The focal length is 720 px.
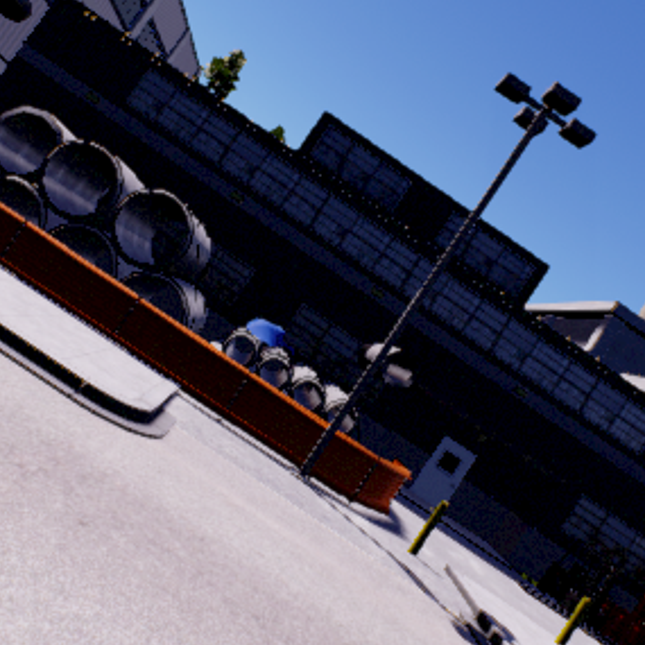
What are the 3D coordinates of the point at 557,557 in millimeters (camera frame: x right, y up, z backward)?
(8274, -8227, -26123)

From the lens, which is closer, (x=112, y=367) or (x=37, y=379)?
(x=37, y=379)

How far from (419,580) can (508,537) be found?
13717 millimetres

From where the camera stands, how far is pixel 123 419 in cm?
1132

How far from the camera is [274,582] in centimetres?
913

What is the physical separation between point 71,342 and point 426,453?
57.5 feet

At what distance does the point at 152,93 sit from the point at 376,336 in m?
11.6

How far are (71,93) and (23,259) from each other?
36.2 ft

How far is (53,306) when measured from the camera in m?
15.3

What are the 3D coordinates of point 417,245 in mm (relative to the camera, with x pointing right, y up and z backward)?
(3336, 2781, -25555)

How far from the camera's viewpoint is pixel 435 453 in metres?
27.8

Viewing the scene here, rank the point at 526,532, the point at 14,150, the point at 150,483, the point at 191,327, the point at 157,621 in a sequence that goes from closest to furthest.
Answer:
the point at 157,621 → the point at 150,483 → the point at 191,327 → the point at 14,150 → the point at 526,532

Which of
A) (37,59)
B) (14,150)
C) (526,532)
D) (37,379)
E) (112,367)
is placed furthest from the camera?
(526,532)

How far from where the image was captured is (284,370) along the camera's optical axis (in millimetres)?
22622

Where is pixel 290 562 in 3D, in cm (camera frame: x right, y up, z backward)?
(-46, -334, -1034)

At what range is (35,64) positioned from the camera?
24.4 meters

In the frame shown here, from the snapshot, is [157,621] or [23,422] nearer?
[157,621]

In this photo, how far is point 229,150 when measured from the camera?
2514 cm

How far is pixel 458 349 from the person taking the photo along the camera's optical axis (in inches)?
1013

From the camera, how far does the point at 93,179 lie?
2129cm

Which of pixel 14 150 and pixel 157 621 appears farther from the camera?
pixel 14 150

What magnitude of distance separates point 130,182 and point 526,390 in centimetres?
1537

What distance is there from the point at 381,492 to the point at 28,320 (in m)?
9.60
